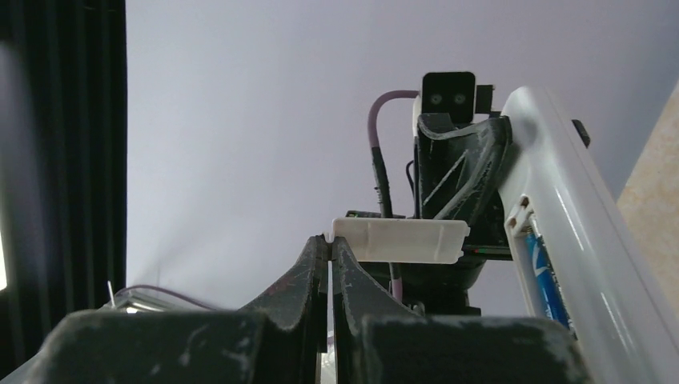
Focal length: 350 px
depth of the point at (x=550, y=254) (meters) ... 0.1
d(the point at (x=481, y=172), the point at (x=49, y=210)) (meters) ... 2.3
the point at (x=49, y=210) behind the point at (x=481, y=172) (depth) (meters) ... 1.7
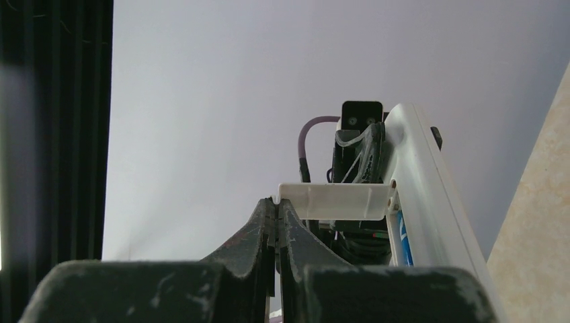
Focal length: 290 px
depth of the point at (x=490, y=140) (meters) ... 0.6
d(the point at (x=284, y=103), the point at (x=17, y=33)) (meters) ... 1.7
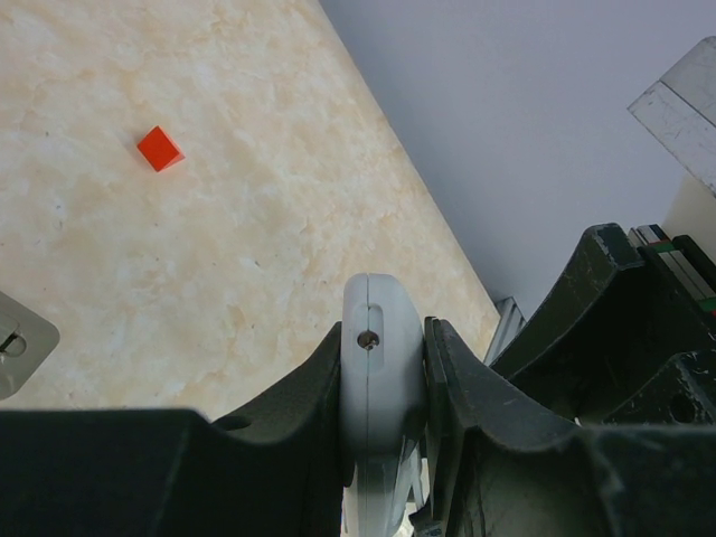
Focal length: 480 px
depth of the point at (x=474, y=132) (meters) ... 0.7
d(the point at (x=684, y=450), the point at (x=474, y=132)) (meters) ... 0.8
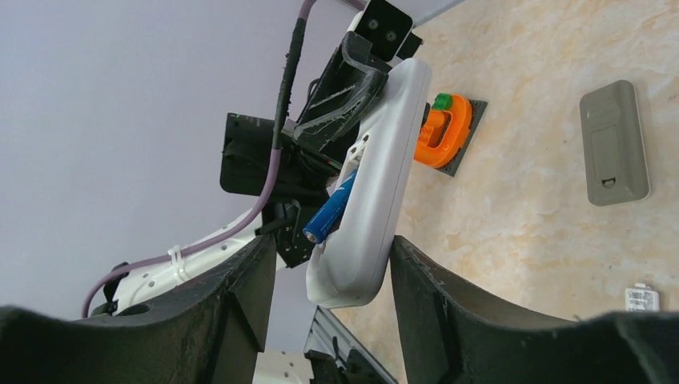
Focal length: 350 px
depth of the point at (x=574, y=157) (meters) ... 0.4
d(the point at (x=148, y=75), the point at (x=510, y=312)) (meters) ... 0.8
